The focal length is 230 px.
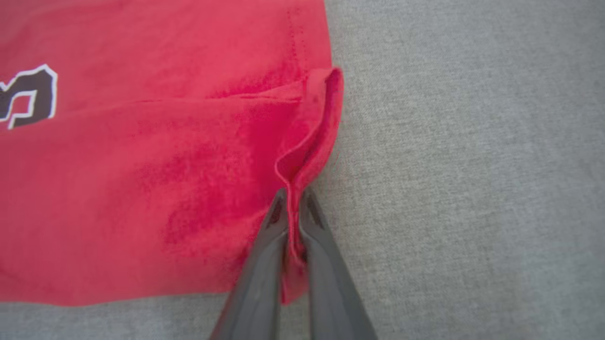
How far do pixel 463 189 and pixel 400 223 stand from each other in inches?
1.22

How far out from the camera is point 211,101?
102 millimetres

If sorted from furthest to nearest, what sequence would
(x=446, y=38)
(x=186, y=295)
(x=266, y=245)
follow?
(x=446, y=38)
(x=186, y=295)
(x=266, y=245)

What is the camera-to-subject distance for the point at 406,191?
9.7cm

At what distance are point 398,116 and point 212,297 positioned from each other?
113 millimetres

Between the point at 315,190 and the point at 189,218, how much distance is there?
0.054 m

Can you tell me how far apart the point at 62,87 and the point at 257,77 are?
0.107 meters

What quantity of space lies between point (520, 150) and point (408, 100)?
54mm

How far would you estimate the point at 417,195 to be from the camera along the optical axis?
0.316 ft

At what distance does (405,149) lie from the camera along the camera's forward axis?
10.1 centimetres

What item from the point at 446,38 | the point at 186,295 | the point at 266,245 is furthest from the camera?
the point at 446,38

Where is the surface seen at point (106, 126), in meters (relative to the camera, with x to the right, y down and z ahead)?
(-0.092, -0.029, 0.105)

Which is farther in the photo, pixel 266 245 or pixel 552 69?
pixel 552 69

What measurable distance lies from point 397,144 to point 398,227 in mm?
36

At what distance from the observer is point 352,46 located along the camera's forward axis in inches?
4.61

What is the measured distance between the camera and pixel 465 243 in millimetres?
91

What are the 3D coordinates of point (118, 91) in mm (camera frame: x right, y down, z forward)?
(-95, -49, 115)

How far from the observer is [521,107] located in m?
0.105

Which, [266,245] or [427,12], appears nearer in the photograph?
[266,245]

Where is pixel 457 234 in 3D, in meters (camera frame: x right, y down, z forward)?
(0.062, 0.019, 0.092)

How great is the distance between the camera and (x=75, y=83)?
11.7 cm

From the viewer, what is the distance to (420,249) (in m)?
0.091

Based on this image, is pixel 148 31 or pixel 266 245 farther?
pixel 148 31
